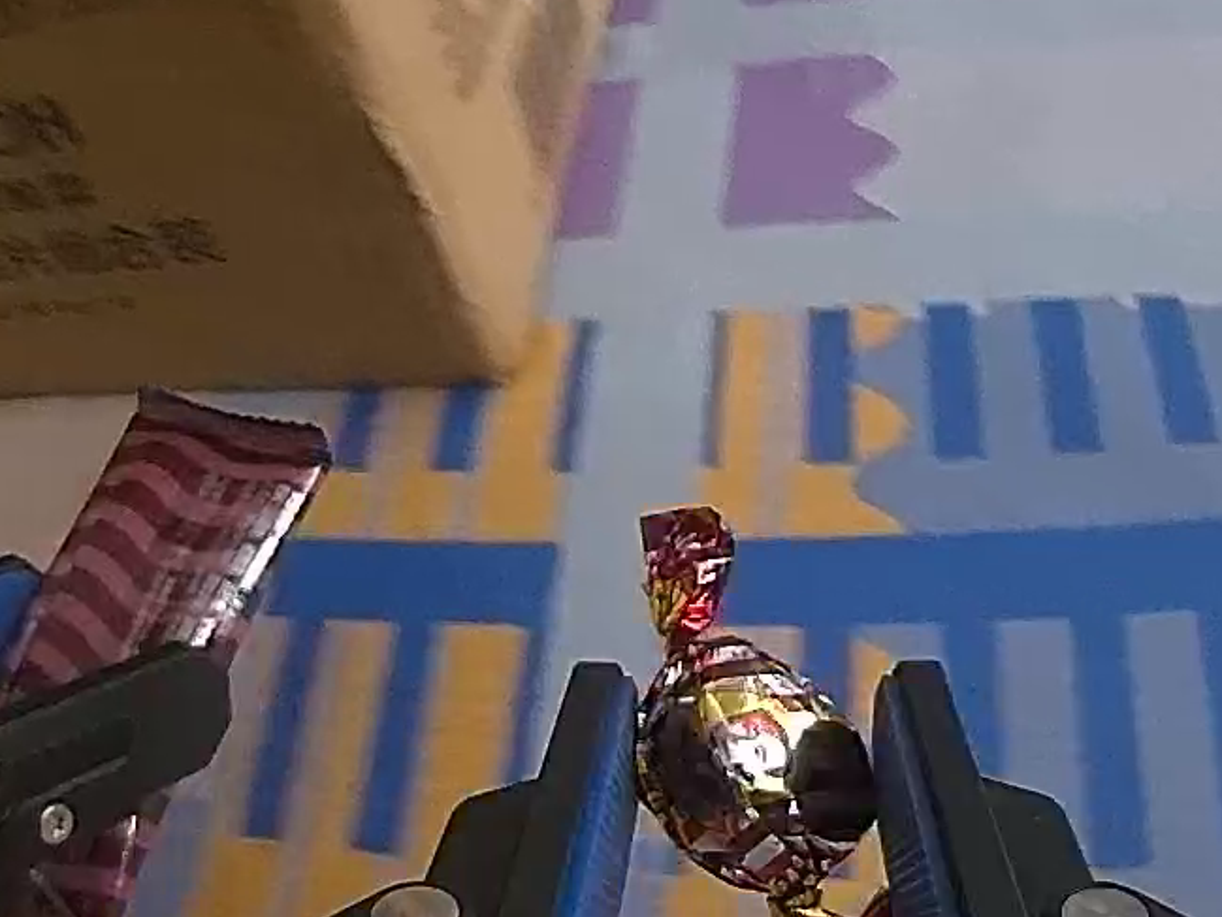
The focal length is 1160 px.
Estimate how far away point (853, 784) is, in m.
0.11
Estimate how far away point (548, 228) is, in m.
0.25
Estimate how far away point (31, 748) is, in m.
0.11
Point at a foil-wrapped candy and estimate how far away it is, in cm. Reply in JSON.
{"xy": [750, 756], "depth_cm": 10.8}
